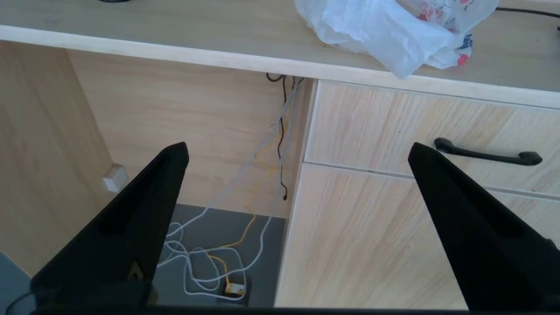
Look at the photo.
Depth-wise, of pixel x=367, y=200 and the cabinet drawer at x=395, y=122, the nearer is the cabinet drawer at x=395, y=122.
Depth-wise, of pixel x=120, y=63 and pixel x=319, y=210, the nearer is pixel x=319, y=210.
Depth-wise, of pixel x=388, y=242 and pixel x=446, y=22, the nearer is pixel x=446, y=22.
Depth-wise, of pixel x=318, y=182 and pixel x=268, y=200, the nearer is pixel x=318, y=182.
